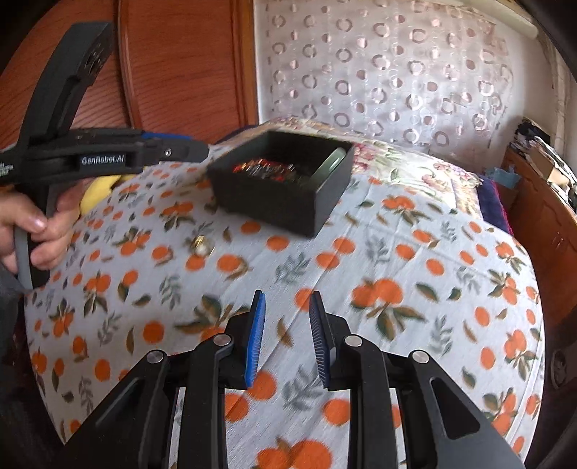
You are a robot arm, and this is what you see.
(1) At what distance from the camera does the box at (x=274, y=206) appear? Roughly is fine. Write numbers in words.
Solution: Twenty centimetres
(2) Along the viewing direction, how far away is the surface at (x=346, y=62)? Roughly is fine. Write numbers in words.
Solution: One hundred forty centimetres
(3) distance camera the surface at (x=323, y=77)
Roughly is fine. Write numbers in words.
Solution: One hundred fifty-eight centimetres
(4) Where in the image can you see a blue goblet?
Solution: Blue goblet not visible
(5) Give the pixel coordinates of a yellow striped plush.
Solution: Not visible
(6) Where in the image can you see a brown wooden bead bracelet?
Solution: Not visible
